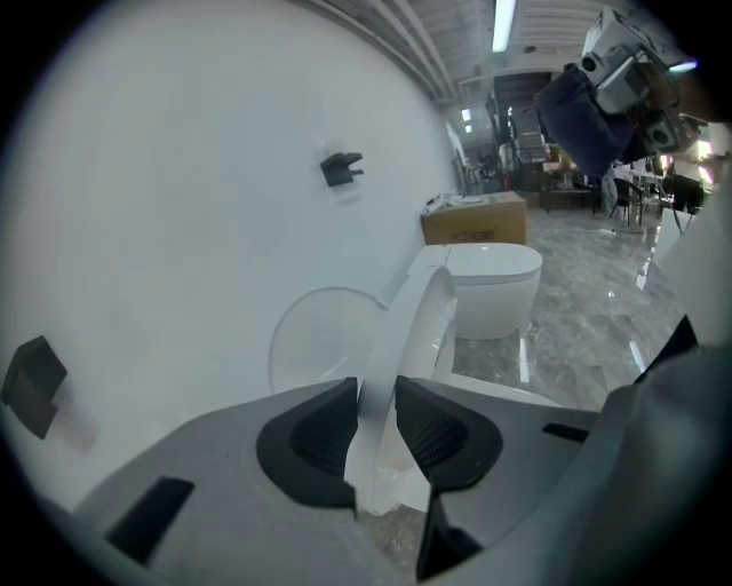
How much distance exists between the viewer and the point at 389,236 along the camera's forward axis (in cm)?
98.3

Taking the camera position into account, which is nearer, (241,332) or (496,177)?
(241,332)

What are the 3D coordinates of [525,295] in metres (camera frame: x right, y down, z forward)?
(0.746, 0.012, 0.680)

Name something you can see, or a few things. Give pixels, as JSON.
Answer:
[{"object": "floor", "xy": [583, 338]}]

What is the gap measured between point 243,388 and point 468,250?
1191mm

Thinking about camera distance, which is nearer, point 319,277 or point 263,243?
point 263,243

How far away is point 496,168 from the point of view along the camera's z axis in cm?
329.6

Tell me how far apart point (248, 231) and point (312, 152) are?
40.9cm

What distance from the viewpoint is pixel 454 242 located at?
133.3 cm

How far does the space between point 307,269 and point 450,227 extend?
1.204m

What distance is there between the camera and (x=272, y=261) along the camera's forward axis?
18.41 inches

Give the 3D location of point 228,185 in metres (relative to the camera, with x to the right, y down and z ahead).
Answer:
(-0.383, -0.287, 0.337)

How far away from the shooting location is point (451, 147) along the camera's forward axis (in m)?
3.071

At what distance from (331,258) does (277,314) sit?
0.289 meters

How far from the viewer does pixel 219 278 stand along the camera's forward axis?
0.349 m

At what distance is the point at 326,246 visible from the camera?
2.059 feet

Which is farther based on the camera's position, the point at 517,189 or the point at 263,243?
the point at 517,189

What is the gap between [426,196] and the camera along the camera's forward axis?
1503 millimetres
